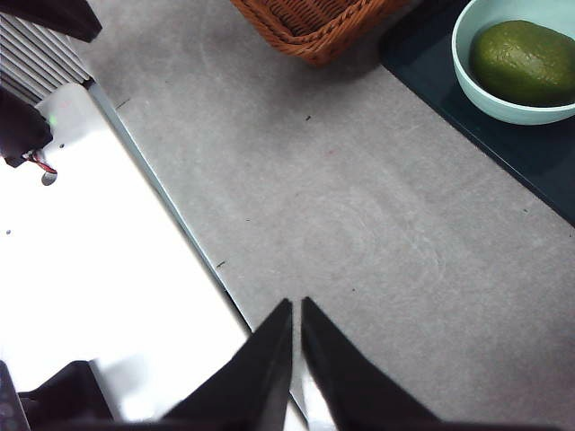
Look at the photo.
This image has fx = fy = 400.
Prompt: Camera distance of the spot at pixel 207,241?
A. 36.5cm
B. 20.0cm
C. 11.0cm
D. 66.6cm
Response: A

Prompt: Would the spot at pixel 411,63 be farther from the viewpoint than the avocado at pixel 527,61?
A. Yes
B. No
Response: A

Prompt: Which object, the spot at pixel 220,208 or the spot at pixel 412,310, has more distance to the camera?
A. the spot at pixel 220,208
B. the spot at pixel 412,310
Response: A

